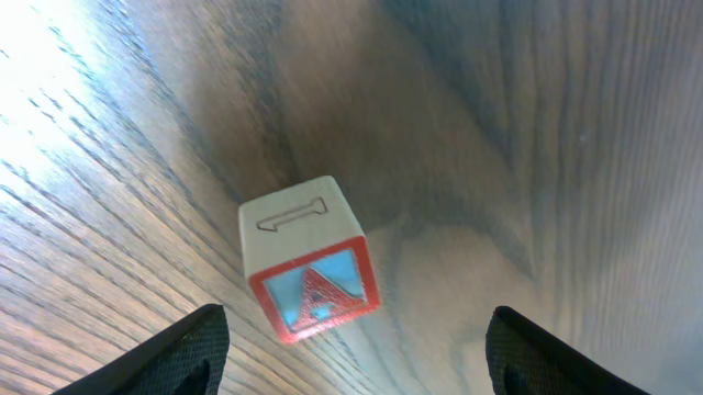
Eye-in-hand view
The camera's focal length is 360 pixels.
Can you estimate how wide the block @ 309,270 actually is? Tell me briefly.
The block @ 309,270 measures 1.1 inches across.
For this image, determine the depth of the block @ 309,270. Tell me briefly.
In this image, the depth of the block @ 309,270 is roughly 3.3 inches.
